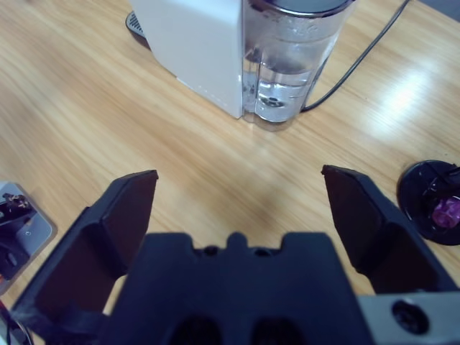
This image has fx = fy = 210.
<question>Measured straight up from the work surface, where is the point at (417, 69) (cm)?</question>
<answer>0.0cm</answer>
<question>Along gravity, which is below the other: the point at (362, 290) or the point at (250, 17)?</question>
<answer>The point at (362, 290)</answer>
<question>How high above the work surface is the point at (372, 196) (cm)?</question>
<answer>19.5cm</answer>
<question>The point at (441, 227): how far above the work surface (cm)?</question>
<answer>1.7cm</answer>
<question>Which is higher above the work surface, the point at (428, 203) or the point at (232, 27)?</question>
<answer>The point at (232, 27)</answer>
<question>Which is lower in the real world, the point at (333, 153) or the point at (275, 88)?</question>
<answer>The point at (333, 153)</answer>
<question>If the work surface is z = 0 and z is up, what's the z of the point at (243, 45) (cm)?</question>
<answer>12.1cm</answer>
